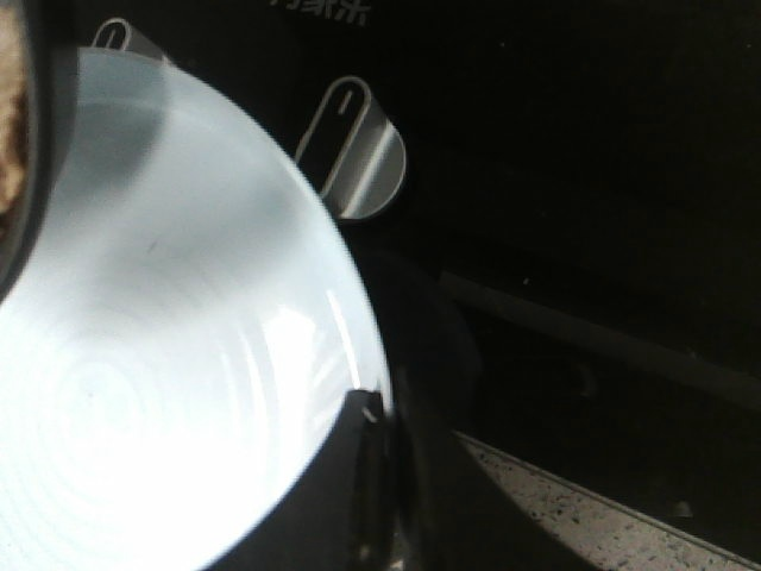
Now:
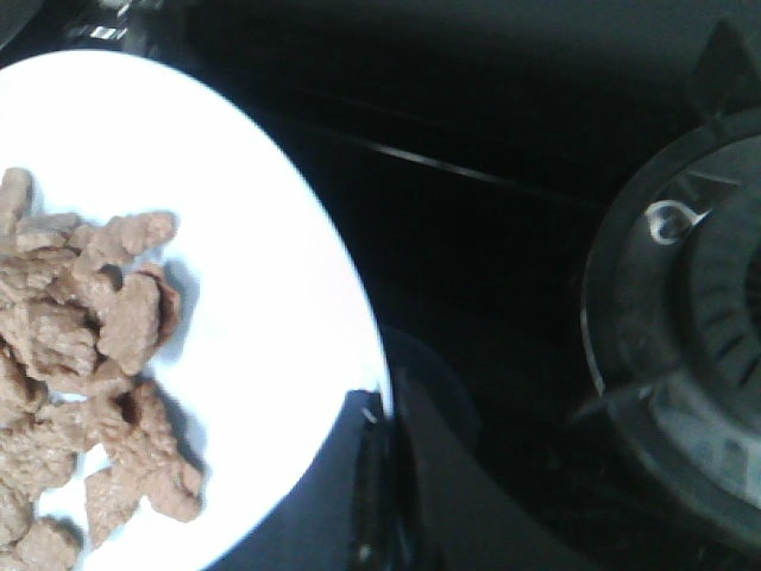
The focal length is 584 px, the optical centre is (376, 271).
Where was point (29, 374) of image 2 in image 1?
out of view
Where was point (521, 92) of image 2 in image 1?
out of view
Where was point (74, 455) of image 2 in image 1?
out of view
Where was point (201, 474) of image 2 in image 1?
out of view
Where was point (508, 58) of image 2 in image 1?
out of view
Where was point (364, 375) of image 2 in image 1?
moved
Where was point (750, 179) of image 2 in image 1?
out of view
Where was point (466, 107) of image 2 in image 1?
out of view
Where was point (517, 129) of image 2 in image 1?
out of view
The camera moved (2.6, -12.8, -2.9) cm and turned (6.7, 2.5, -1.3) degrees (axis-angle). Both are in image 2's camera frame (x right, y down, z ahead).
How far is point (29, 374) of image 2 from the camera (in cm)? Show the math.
Same point in image 1: out of view, so can't triangulate
Depth ≈ 14.7 cm
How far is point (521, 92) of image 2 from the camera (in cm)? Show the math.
Same point in image 1: out of view, so can't triangulate
Depth ≈ 29.8 cm
